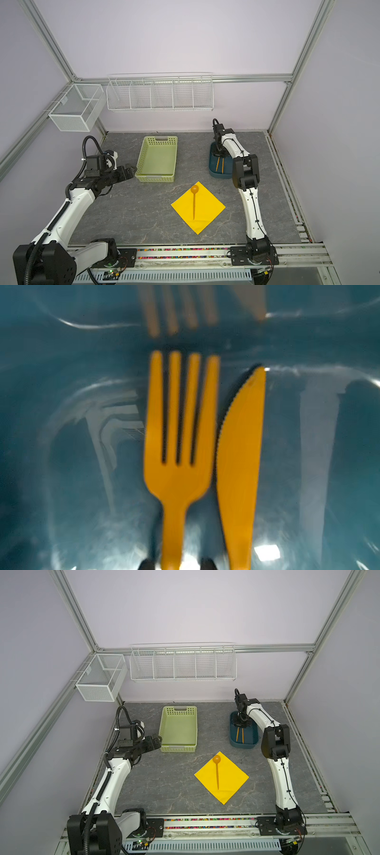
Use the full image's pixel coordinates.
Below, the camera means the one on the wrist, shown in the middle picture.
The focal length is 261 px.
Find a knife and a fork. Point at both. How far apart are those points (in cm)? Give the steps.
Knife: at (240, 463), depth: about 8.7 cm
Fork: at (178, 460), depth: about 8.5 cm
Offset in the image plane: about 2.1 cm
Depth offset = 8.7 - 8.5 = 0.2 cm
Total distance = sqrt(offset in the image plane^2 + depth offset^2) = sqrt(2.1^2 + 0.2^2) = 2.1 cm
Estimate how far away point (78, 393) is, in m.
0.082
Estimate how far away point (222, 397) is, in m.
0.081
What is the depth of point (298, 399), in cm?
8.2
